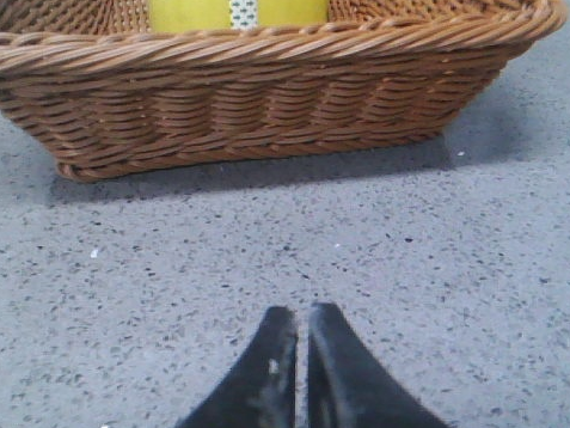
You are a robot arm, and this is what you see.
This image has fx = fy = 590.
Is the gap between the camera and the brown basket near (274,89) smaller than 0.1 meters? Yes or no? no
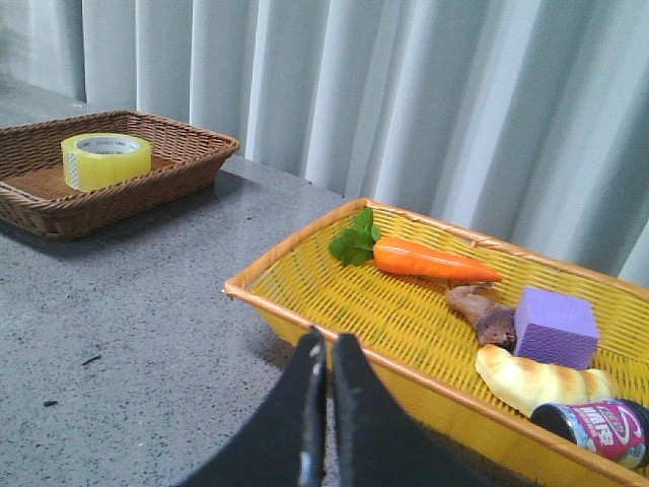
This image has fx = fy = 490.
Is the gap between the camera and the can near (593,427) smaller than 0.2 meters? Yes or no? no
